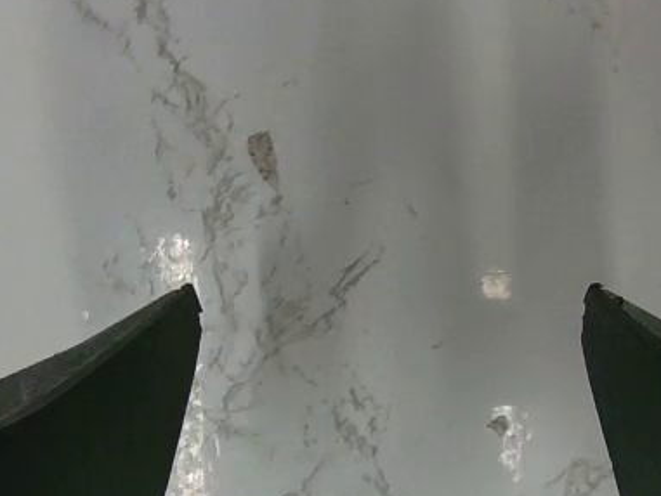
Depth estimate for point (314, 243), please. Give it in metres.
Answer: About 0.182 m
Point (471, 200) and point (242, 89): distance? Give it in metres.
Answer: About 0.067 m
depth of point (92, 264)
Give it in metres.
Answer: About 0.190 m
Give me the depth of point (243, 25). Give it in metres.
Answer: About 0.178 m
